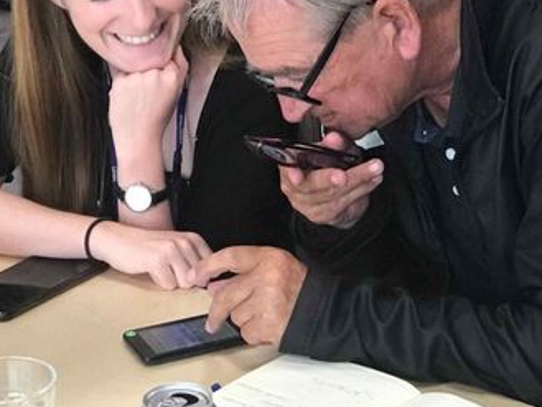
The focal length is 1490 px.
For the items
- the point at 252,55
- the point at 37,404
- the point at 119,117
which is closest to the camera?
the point at 37,404

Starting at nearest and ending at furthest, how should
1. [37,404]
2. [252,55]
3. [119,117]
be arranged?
[37,404]
[252,55]
[119,117]

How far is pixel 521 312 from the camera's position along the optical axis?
1.39 m

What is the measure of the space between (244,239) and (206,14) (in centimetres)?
28

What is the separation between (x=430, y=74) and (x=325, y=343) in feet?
1.08

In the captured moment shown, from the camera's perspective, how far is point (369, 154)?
1707mm

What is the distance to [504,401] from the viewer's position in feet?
4.40

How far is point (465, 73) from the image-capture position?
1.43 m

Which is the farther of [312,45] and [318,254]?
[318,254]

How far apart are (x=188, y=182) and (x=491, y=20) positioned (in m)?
0.54

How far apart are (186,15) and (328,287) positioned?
52 centimetres

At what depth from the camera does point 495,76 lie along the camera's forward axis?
1.45 meters

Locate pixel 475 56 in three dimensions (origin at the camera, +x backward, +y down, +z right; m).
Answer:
(-1.42, -0.14, 0.19)

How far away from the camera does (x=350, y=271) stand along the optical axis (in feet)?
5.77

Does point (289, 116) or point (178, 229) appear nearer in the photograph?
point (289, 116)

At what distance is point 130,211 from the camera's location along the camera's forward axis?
5.90 feet

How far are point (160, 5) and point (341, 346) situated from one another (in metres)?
0.57

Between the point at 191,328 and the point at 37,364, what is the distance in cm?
20

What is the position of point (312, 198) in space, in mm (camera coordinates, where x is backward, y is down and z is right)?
(-1690, -6, 47)

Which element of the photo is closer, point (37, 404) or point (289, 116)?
point (37, 404)

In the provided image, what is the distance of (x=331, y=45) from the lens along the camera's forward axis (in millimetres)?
1458

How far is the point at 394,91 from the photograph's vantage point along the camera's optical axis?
4.97ft

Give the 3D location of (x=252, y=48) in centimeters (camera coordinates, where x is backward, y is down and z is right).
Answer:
(-151, -16, -2)
